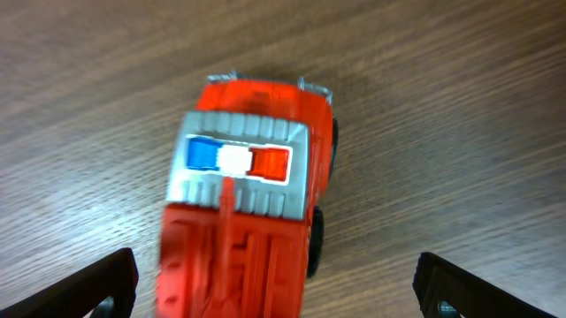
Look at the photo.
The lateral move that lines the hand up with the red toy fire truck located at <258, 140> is 0.6cm to the left.
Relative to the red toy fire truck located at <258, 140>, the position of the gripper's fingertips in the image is lower.
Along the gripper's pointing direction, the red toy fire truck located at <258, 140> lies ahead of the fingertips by 0.5cm.
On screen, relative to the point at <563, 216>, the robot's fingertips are lower.
